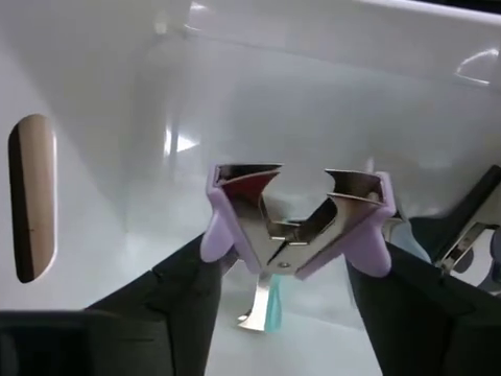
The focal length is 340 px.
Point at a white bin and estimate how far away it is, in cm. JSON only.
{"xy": [175, 85], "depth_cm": 15.5}
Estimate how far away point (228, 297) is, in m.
0.181
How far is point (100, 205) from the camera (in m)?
0.151
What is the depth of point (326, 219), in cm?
7.8
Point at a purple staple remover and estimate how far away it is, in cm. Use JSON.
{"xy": [283, 247], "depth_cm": 8.3}
